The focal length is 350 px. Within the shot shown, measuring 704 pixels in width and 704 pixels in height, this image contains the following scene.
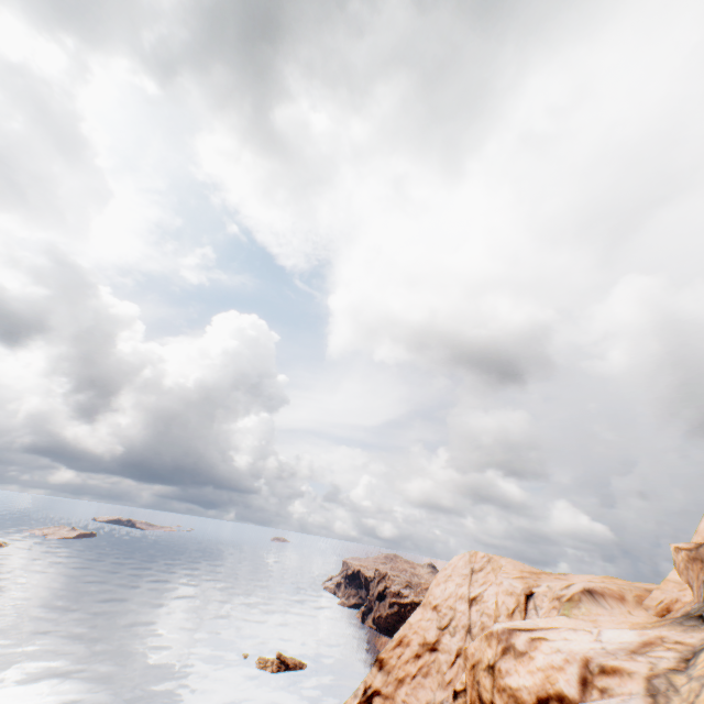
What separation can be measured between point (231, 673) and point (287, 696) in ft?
40.6

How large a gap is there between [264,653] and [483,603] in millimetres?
56611

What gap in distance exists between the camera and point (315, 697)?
6203 centimetres

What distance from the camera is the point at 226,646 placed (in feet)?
253

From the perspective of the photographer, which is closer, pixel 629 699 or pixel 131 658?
pixel 629 699

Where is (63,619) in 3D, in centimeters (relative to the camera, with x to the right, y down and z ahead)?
(-6373, 5912, 7769)

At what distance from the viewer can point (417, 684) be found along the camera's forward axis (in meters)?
47.2

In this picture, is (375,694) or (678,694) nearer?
(678,694)

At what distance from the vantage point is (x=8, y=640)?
64.9 meters

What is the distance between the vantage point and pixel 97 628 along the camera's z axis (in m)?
75.9

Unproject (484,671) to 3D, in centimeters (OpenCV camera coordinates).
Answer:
(757, 1824, 2009)

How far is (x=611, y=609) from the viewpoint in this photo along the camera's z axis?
31.7m

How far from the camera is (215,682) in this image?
203 ft

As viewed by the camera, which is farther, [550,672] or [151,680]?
[151,680]

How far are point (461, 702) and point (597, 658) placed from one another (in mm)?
15723

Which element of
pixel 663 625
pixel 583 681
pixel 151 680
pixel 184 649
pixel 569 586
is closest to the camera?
pixel 583 681

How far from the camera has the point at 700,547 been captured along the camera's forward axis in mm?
29953

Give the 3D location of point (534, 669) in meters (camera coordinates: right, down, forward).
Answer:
(9.17, 15.99, 17.73)

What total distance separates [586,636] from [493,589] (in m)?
35.7

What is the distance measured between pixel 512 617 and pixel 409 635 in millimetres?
21022

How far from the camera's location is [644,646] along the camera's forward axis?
1595 centimetres

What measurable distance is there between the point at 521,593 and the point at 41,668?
7676 centimetres

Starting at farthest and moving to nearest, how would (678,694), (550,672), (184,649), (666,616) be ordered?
(184,649), (666,616), (550,672), (678,694)
